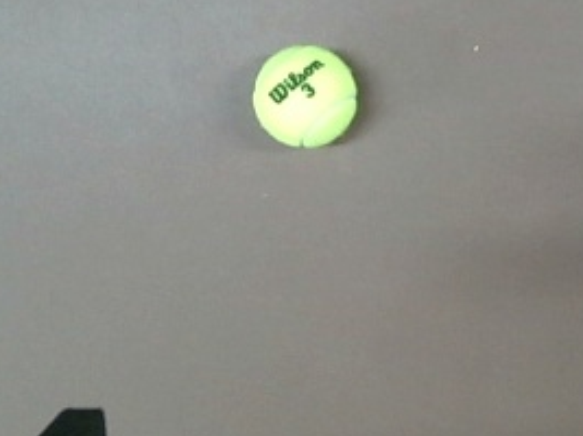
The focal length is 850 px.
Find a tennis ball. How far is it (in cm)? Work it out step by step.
Pixel: (304, 90)
Opposite edges: (254, 97), (357, 97)
Apparent size = 357 − 254 = 103 px
Physical size ≈ 6.7 cm
Depth = focal length × physical size ÷ apparent size = 850 × 6.7 ÷ 103 = 55.3 cm
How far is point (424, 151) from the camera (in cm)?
60.6
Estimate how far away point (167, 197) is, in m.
0.61
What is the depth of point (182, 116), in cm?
60.3
